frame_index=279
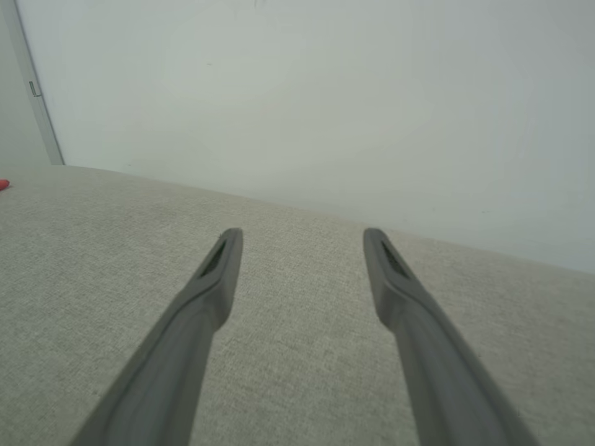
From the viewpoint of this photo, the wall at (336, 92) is 46.8cm away.
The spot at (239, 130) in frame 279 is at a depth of 56.8cm.
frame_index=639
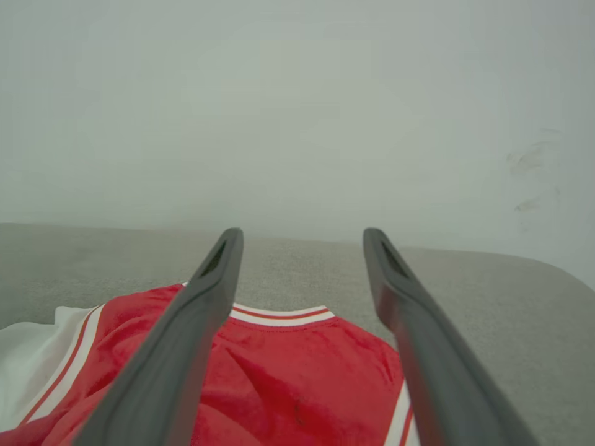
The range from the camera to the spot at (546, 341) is 28.6cm.
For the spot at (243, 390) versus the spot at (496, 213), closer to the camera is the spot at (243, 390).
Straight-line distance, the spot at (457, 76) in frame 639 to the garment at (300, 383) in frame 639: 54.4cm.
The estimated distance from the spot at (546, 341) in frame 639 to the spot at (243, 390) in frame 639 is 29.2cm.
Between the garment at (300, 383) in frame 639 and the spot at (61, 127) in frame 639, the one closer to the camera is the garment at (300, 383) in frame 639.
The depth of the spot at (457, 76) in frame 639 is 51.1cm.
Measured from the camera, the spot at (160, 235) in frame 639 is 47.9cm away.
